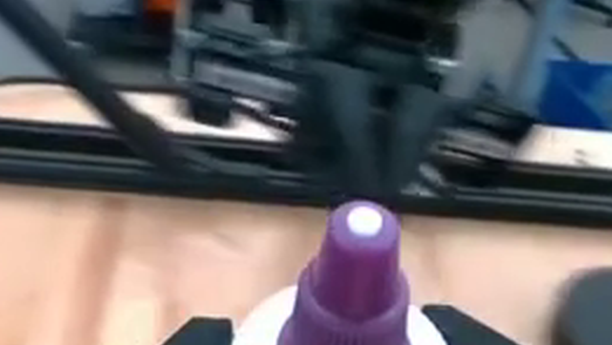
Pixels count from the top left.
Q1. Of the point at <371, 170> and the point at <19, 285>, which has the smaller depth?
A1. point at <371, 170>

Q2. Taking depth into account, what's the distance between the point at <287, 92> and the point at <19, 334>? (in m) Just the number.
A2. 0.239

Q3. Is the point at <177, 179> further back in the scene than the point at <287, 92>?
A3. Yes.

Q4. How far is the point at <26, 127> located from the point at <177, 179>? (in m) Just the number.
A4. 0.140

Q5. depth check: the point at <19, 334> vs the point at <566, 57>, which is farther
A5. point at <566, 57>

